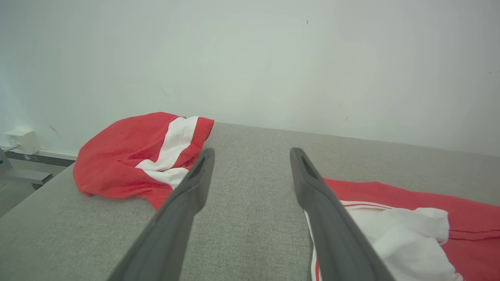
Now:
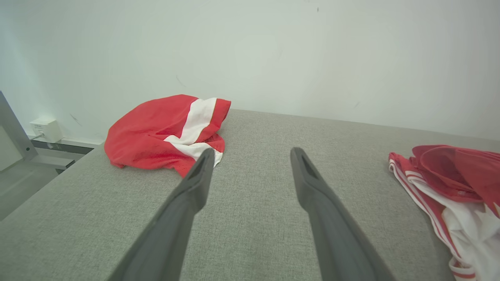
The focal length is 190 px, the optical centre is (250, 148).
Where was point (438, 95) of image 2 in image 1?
[427, 109]
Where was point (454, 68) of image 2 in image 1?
[442, 83]
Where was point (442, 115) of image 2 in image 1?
[431, 129]
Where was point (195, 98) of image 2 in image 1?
[175, 116]
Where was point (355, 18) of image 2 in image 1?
[344, 32]
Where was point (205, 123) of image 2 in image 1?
[185, 144]
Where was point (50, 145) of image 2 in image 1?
[27, 156]
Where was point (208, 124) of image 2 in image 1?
[188, 145]
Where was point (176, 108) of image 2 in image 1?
[153, 127]
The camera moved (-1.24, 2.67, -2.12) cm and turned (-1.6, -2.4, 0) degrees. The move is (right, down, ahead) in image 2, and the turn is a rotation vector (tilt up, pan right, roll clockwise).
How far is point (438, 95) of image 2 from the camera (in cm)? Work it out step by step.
Same point in image 1: (427, 109)
Lens distortion: too large to triangulate
Estimated depth ≈ 55.7 cm
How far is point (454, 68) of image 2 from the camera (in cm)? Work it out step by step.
Same point in image 1: (442, 83)
Lens distortion: too large to triangulate
Estimated depth ≈ 51.7 cm
